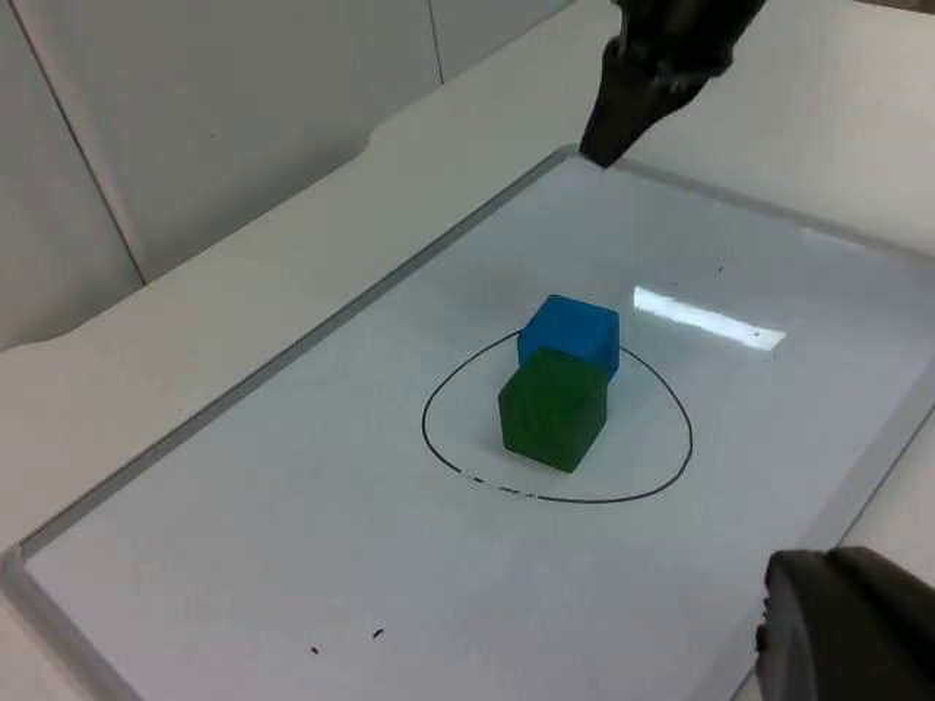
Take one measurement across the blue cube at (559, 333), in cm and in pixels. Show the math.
Real size ≈ 6.2 cm
Endpoints: (524, 327), (618, 344)
Apparent size = √((618 - 524)² + (344 - 327)²) = 96 px
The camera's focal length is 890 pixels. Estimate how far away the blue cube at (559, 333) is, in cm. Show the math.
Distance = focal length · real size / apparent size = 890 · 6.2 / 96 = 57.5 cm
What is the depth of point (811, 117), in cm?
82.5
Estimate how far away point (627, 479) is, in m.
0.536
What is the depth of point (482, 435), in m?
0.576
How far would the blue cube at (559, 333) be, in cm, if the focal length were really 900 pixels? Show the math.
Distance = focal length · real size / apparent size = 900 · 6.2 / 96 = 58.1 cm
